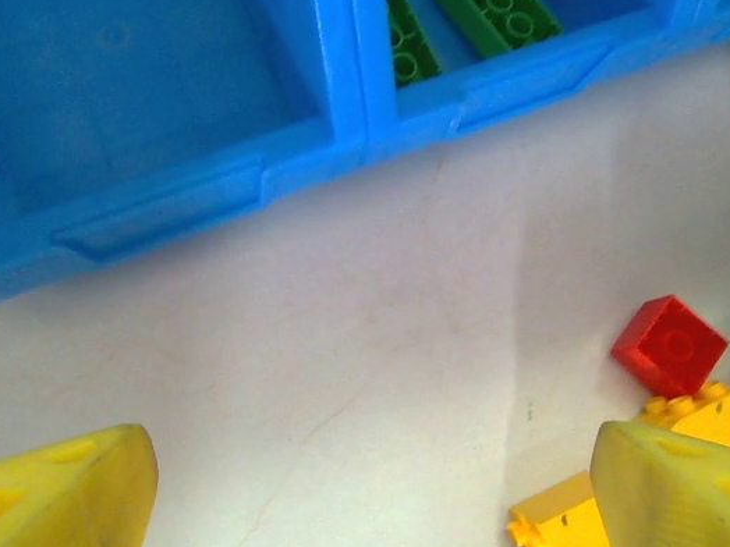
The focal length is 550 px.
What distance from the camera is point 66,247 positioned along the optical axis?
0.597 ft

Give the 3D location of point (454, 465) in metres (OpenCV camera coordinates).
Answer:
(0.037, 0.080, 0.231)

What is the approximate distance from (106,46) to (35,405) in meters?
0.163

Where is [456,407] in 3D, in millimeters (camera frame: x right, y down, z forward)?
(39, 57, 236)

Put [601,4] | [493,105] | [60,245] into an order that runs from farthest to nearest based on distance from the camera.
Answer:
1. [601,4]
2. [493,105]
3. [60,245]

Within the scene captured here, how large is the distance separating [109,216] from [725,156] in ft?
0.964

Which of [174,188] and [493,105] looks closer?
[174,188]

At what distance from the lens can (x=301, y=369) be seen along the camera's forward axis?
232 millimetres

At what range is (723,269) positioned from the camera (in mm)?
266

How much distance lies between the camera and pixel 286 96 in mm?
250

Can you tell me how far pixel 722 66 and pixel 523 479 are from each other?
0.810ft

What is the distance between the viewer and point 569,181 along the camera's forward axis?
266 millimetres

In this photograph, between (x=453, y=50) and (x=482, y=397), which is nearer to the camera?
(x=482, y=397)

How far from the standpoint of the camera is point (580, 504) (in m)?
0.203

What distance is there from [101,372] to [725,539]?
0.715 feet

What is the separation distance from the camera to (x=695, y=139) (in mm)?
281

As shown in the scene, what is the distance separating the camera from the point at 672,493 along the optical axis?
0.072m

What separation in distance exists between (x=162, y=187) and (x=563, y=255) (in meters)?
0.179

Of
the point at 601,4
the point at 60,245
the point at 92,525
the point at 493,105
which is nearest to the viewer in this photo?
the point at 92,525

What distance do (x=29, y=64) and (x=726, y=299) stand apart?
0.346m

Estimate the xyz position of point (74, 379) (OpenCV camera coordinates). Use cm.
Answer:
(-11.7, 4.2, 22.1)

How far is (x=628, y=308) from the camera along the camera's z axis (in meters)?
0.255

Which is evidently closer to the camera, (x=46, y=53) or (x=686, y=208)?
(x=46, y=53)
